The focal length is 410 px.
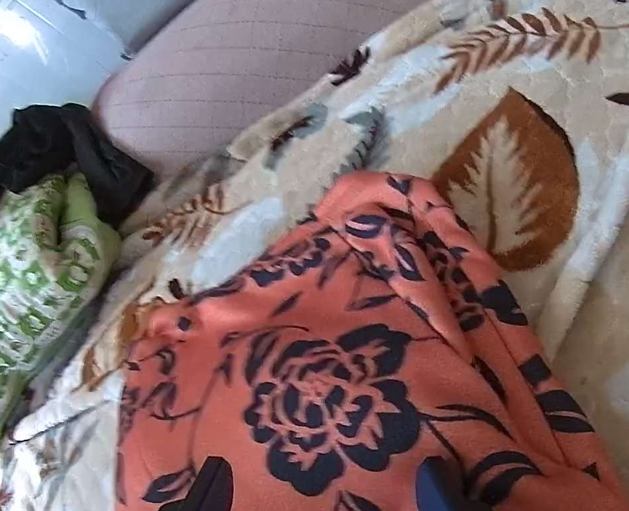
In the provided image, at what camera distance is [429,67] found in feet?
1.13

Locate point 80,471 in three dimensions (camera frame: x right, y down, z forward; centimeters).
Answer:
(-23.7, 19.8, 31.4)

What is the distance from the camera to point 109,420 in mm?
332

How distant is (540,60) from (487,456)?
12.19 inches

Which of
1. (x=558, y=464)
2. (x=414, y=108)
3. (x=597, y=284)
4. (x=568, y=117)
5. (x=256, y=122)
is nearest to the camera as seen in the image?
(x=558, y=464)

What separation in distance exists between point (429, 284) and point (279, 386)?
0.07 m

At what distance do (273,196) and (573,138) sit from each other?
0.25m

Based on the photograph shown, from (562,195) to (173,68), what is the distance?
1.442ft

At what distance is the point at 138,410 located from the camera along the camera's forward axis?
0.21 m

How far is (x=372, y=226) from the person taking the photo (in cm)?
20.8

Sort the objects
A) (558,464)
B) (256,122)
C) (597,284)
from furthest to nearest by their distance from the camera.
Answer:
(256,122) > (597,284) > (558,464)

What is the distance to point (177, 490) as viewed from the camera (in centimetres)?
15.5

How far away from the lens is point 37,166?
494mm

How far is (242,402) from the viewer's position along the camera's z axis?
0.549 ft

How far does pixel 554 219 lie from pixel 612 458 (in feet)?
0.42

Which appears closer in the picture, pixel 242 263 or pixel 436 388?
pixel 436 388

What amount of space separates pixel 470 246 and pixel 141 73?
478mm

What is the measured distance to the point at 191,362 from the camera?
0.747 ft

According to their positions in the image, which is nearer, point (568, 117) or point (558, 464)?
point (558, 464)

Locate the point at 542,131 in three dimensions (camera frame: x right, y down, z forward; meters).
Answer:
(0.147, -0.090, 0.233)

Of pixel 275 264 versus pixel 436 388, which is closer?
pixel 436 388

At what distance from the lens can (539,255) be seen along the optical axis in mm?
187

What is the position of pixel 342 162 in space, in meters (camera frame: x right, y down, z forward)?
(0.022, -0.077, 0.327)
